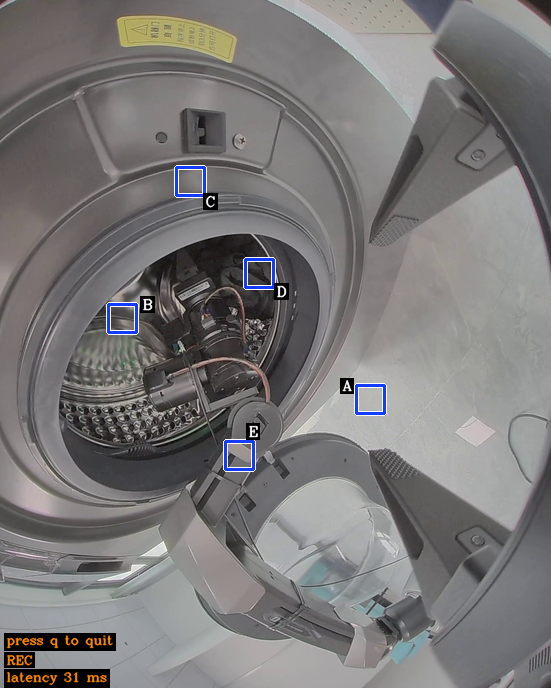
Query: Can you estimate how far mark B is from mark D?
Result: Approximately 25.9 centimeters.
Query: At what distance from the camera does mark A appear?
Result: Approximately 67.1 centimeters.
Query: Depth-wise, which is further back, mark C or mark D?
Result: Mark D.
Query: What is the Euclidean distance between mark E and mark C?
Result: Approximately 22.2 centimeters.
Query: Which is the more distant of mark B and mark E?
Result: Mark B.
